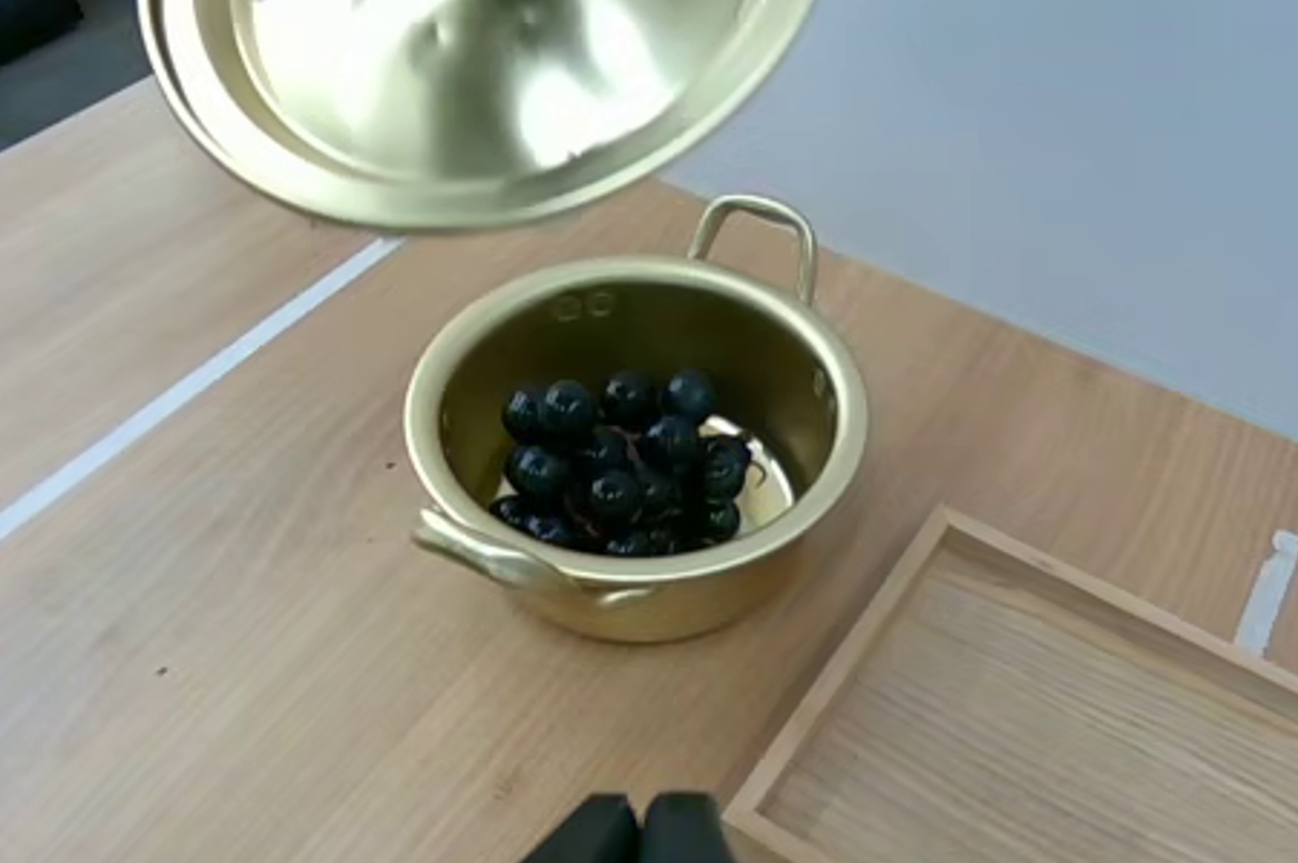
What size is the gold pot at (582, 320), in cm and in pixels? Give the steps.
Actual size ~ 15.6 cm
Opposite edges: (566, 266), (713, 629)
Apparent size = sqrt((713 - 566)**2 + (629 - 266)**2) = 392 px
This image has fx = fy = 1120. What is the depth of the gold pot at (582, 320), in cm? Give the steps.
Distance from the camera = focal length * actual size / apparent size = 1120 * 15.6 / 392 = 44.6 cm
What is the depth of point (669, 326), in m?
0.455
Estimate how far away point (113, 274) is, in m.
0.534
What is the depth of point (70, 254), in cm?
54.1
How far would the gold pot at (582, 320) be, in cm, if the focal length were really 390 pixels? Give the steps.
Distance from the camera = focal length * actual size / apparent size = 390 * 15.6 / 392 = 15.5 cm
